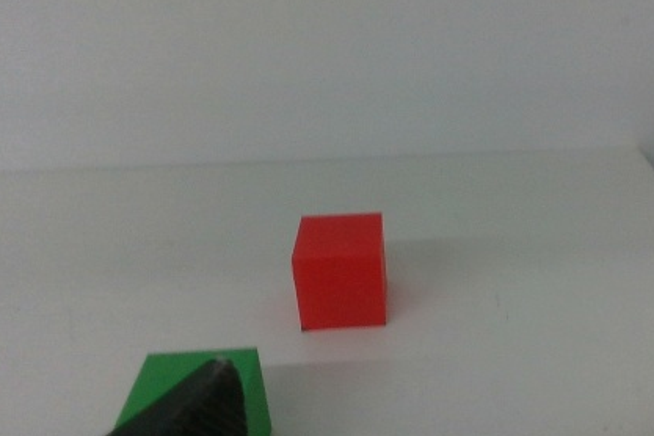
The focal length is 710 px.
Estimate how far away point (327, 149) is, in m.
0.626
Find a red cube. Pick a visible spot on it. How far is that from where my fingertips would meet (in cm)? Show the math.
Where the fingertips would meet: at (461, 413), depth ~ 11.9 cm
Red cube: at (339, 270), depth ~ 39.2 cm
Forward = object depth - fingertip depth = 39.2 - 11.9 = 27.3 cm
Right of the fingertips ~ -5.2 cm
Down from the fingertips ~ -0.6 cm
Straight-line distance = sqrt(forward**2 + right**2 + down**2) = sqrt(27.3**2 + (-5.2)**2 + (-0.6)**2) = 27.8 cm
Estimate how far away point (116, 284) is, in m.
0.448
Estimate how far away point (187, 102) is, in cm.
59.9
